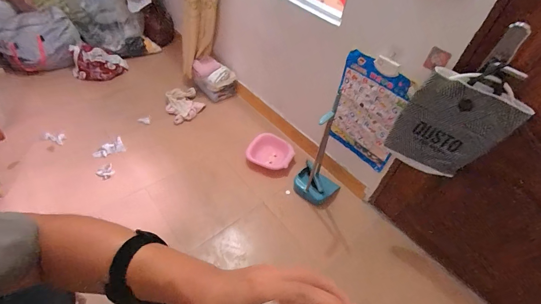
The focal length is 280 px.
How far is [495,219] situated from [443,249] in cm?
29.8

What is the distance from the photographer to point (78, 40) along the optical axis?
236.2 cm

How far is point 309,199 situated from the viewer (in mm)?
1632

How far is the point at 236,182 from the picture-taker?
1833mm

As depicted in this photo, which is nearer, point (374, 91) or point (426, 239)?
point (374, 91)

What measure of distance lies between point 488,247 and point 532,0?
1.016 metres

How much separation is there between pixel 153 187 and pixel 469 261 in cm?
185.1

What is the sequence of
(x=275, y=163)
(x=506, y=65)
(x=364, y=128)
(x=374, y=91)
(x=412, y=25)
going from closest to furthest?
(x=506, y=65), (x=412, y=25), (x=374, y=91), (x=364, y=128), (x=275, y=163)

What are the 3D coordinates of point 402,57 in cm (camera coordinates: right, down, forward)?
(55.7, -39.9, 119.9)

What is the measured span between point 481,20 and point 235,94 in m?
1.673

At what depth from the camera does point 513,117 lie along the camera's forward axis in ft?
3.080

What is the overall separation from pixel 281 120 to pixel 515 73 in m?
1.411

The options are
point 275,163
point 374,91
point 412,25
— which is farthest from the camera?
point 275,163

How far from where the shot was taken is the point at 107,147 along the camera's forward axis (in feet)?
5.994

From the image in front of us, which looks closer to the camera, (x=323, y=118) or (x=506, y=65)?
(x=506, y=65)

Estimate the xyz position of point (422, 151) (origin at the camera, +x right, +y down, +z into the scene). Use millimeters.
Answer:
(643, -1, 1196)

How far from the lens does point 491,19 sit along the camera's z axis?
0.924 metres

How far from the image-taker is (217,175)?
189.9 cm

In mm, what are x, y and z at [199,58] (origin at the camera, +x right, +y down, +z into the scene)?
(-595, -782, 2377)

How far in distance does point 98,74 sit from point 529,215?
2952 mm

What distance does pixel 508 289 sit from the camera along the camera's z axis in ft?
4.087

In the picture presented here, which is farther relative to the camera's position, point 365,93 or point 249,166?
point 249,166

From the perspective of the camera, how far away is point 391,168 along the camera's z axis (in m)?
1.548
